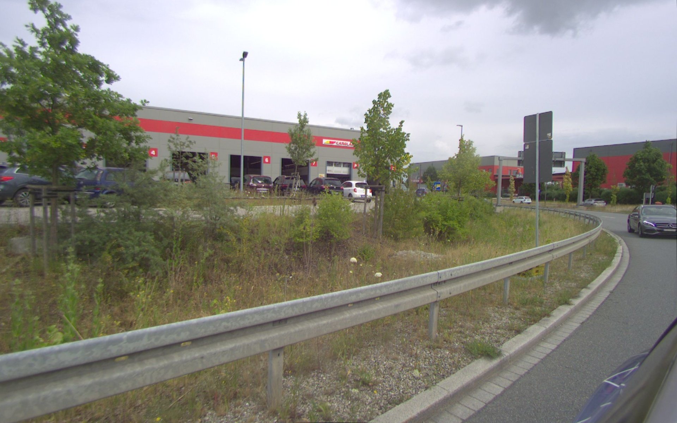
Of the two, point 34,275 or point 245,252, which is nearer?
point 34,275

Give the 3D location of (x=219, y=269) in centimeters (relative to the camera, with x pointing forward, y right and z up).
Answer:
(934, -305, -160)

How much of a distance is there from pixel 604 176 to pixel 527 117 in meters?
72.9

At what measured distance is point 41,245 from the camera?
289 inches

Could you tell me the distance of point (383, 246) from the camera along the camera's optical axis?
39.1ft

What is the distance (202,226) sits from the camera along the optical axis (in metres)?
8.84

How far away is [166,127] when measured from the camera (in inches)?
1204

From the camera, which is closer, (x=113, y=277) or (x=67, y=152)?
(x=67, y=152)

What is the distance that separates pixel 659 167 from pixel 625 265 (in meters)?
61.7

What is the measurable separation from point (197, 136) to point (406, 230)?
80.7 feet

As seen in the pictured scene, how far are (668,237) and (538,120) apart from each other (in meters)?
12.6

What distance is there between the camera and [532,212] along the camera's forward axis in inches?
1454

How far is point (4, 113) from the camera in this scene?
6884 mm

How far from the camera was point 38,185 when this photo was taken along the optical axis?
303 inches

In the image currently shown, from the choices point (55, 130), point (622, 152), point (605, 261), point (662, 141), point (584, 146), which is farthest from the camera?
point (584, 146)

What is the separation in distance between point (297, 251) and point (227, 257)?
226 cm

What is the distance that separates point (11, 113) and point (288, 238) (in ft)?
23.7

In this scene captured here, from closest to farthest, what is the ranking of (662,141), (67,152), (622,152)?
(67,152), (662,141), (622,152)

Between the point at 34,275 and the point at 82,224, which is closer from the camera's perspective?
the point at 34,275

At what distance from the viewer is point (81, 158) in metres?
7.70

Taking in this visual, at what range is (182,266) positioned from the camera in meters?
8.84

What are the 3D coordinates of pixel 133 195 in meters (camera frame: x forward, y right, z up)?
(8.48, -4.85, 0.27)

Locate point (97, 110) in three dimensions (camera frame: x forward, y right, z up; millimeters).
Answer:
(7948, -5381, 2114)
